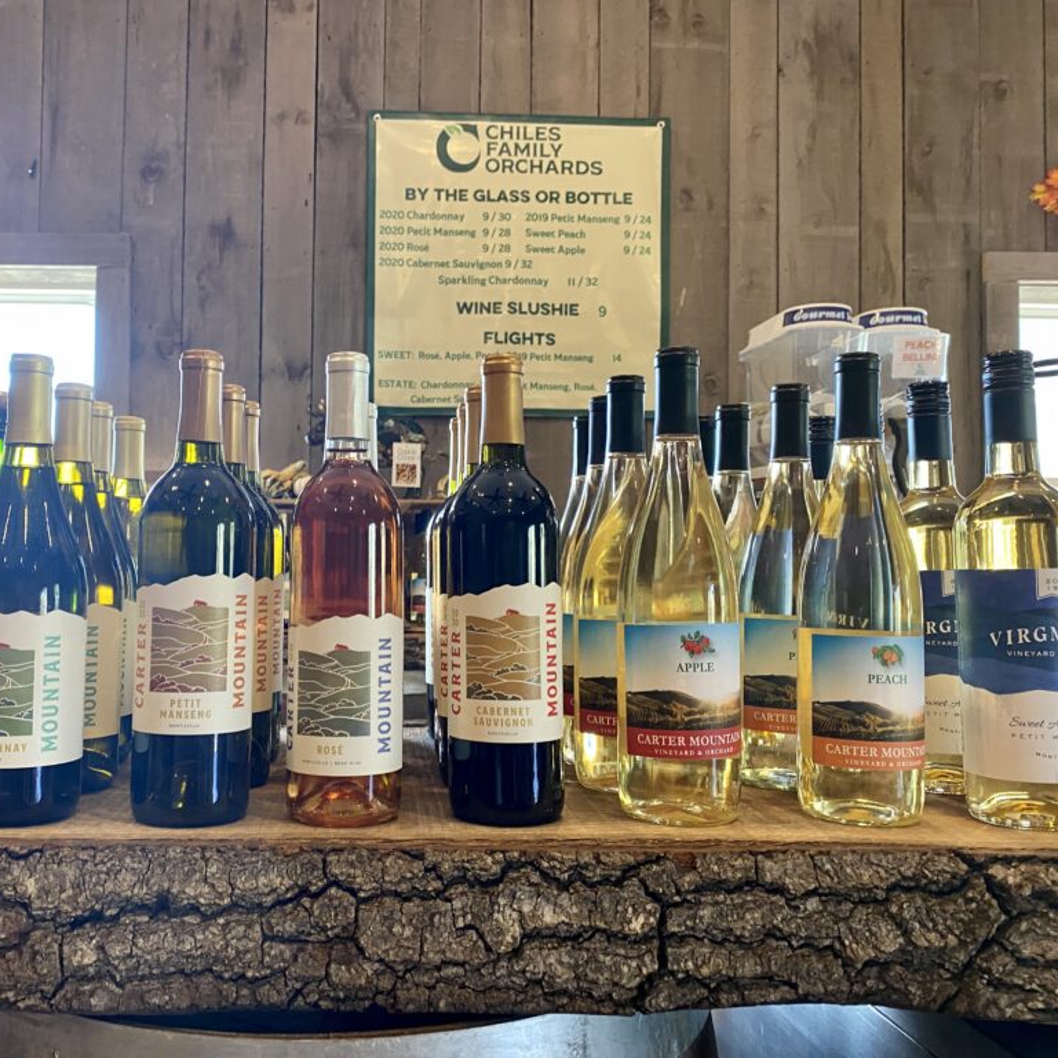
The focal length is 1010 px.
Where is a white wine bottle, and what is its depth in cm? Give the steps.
Location: (1022, 626)
Endpoints: (1009, 350), (1035, 828)
Apparent size = sqrt((1035 - 1009)**2 + (828 - 350)**2) = 479 px
Real size ~ 30.1 cm
Depth = focal length * real size / apparent size = 1010 * 30.1 / 479 = 63.5 cm
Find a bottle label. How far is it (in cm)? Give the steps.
Location: (1027, 677)
Endpoints: (1018, 572), (1035, 780)
Apparent size = sqrt((1035 - 1018)**2 + (780 - 572)**2) = 209 px
Real size ~ 13.1 cm
Depth = focal length * real size / apparent size = 1010 * 13.1 / 209 = 63.3 cm
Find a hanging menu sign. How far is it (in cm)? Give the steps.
Location: (514, 254)
Endpoints: (367, 302), (663, 203)
Apparent size = sqrt((663 - 367)**2 + (302 - 203)**2) = 312 px
Real size ~ 64.0 cm
Depth = focal length * real size / apparent size = 1010 * 64.0 / 312 = 207.2 cm
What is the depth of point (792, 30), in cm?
210.8
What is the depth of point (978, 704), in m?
0.639
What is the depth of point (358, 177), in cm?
205.7
